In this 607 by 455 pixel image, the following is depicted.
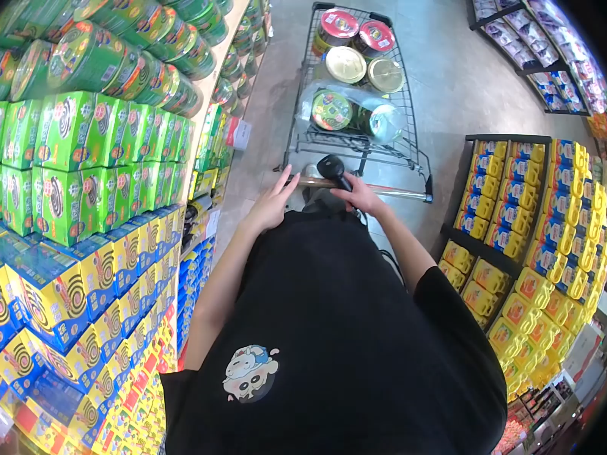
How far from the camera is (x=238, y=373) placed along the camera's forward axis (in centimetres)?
21.2

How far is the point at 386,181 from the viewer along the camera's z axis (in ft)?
5.00

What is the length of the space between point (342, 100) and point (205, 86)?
47.3cm

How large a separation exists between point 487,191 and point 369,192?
1391mm

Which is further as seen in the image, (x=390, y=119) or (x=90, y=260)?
(x=390, y=119)

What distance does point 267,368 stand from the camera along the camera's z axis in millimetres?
209

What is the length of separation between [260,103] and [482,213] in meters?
1.70

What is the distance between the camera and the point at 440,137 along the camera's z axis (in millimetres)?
1567

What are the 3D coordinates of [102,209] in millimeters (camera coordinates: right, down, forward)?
(-400, -41, 341)

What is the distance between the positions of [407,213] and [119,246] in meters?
2.05

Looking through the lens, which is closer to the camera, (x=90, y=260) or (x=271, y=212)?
(x=90, y=260)

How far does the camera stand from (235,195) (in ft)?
5.14

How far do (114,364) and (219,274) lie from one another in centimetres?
39.6

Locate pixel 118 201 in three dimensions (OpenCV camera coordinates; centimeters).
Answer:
(-39.4, -6.0, 38.5)

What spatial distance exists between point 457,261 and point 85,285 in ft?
6.34

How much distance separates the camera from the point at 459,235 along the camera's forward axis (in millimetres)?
1608

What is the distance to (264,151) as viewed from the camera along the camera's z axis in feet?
4.79

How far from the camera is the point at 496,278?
1.04 m

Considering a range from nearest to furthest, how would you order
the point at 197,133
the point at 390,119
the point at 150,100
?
1. the point at 150,100
2. the point at 390,119
3. the point at 197,133

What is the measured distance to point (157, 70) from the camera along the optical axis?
373 millimetres

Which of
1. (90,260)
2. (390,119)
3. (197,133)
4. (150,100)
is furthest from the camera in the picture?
(197,133)

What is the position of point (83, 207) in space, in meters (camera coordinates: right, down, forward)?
(-0.394, -0.042, 0.280)

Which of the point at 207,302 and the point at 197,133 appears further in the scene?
the point at 197,133
